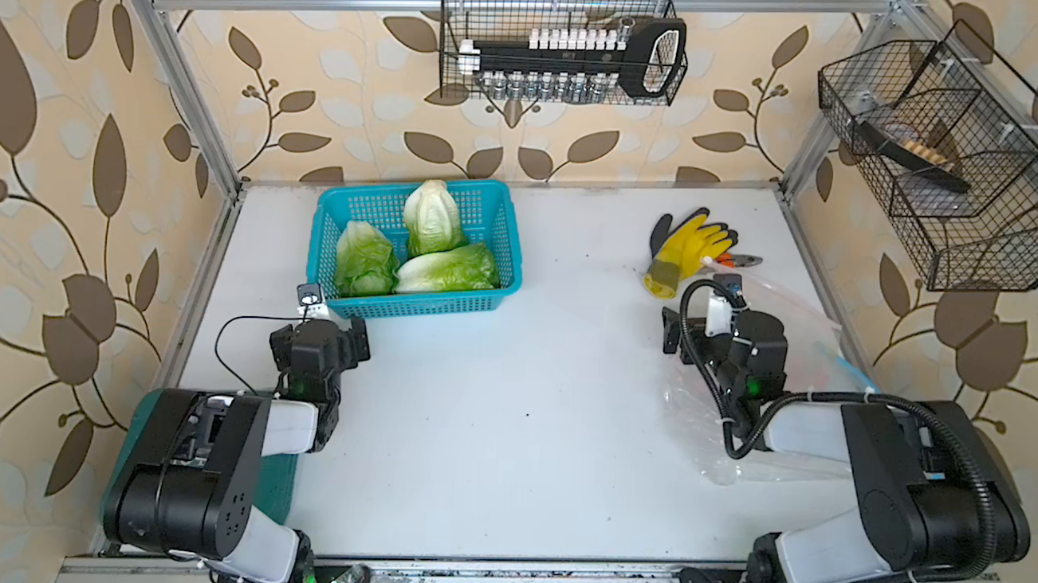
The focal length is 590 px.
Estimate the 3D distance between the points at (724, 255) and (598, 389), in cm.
37.0
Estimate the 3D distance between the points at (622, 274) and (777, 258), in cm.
29.4
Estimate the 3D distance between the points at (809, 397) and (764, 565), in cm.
20.5
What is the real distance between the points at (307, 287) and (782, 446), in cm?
62.8
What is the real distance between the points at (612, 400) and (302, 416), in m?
0.479
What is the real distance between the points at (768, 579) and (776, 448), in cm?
15.1
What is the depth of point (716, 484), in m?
0.840
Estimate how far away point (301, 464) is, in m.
0.871
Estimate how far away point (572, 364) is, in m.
0.949
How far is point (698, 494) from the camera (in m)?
0.838
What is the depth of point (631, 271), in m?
1.092
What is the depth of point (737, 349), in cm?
73.9
